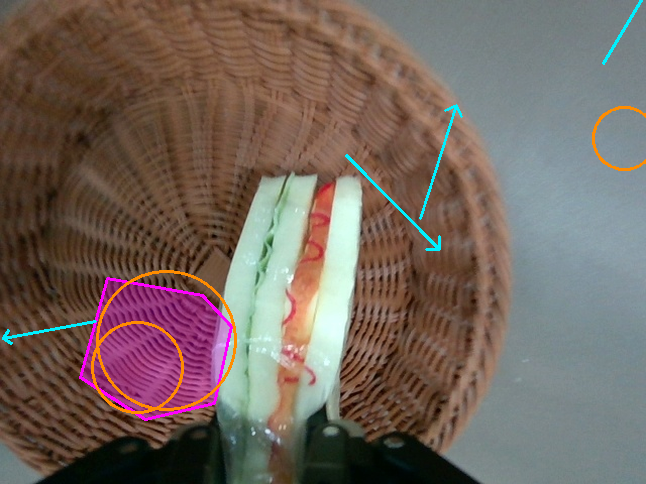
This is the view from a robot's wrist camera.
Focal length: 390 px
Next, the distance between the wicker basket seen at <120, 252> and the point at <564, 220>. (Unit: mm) Roughly 245 millimeters
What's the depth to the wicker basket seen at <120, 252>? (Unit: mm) Roughly 214 millimeters
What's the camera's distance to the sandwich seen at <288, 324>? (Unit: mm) Roughly 131 millimeters
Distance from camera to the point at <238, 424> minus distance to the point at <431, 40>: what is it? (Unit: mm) Roughly -76 millimeters
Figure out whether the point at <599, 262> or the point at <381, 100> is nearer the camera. The point at <381, 100>
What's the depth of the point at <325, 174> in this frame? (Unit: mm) Roughly 197 millimeters
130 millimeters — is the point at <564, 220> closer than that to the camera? No
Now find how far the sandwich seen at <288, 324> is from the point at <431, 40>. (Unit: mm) Roughly 160 millimeters
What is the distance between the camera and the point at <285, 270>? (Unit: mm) Roughly 141 millimeters
